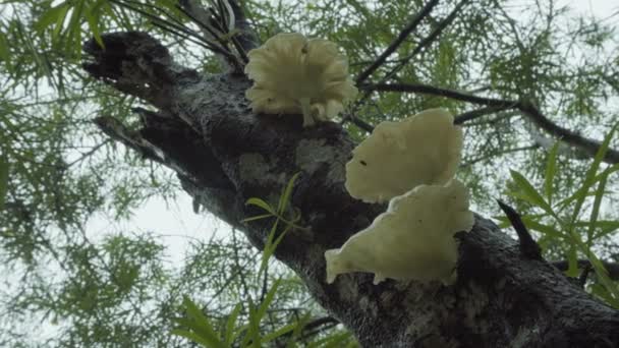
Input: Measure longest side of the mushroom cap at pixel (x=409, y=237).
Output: 4.0 in
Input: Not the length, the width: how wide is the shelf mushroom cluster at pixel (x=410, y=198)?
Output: 3.4 in
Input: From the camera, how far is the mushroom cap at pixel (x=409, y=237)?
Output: 23.3 in
